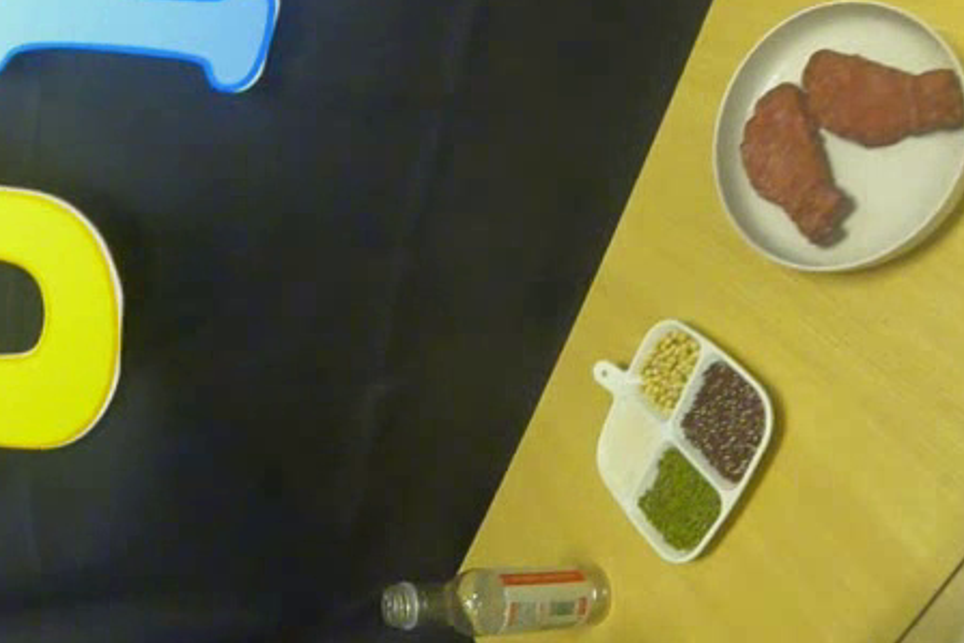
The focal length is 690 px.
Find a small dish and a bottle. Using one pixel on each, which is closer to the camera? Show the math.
Small dish: at (685, 437), depth ≈ 51.2 cm
Bottle: at (500, 601), depth ≈ 58.2 cm
Depths: 51.2 < 58.2
Answer: small dish
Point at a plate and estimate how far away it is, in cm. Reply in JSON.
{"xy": [844, 134], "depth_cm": 35.6}
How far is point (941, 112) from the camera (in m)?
0.281
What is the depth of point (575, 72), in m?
0.585
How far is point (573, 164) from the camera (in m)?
0.642
